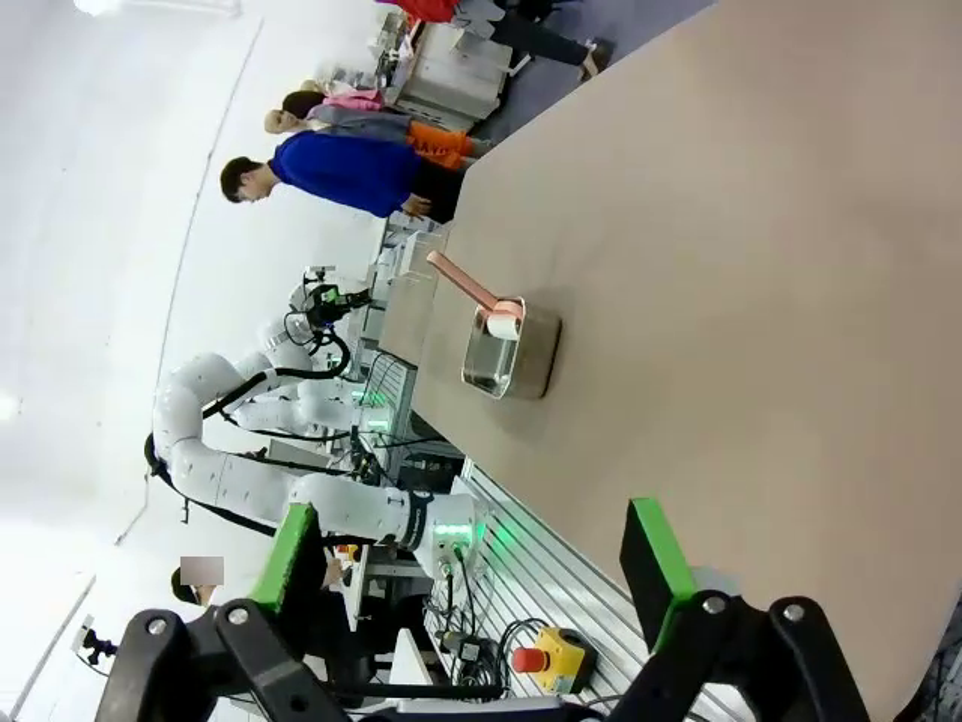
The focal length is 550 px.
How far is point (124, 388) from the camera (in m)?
4.094
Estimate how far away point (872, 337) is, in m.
0.275
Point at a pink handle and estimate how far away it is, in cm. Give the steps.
Location: (475, 292)
Opposite edges: (428, 253), (494, 306)
Size in the image = sqrt((494 - 428)^2 + (306 - 253)^2) = 85 px
Actual size ≈ 10.8 cm
Distance from the camera = focal length * actual size / size in the image = 550 * 10.8 / 85 = 69.9 cm
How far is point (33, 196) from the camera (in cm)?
349.4
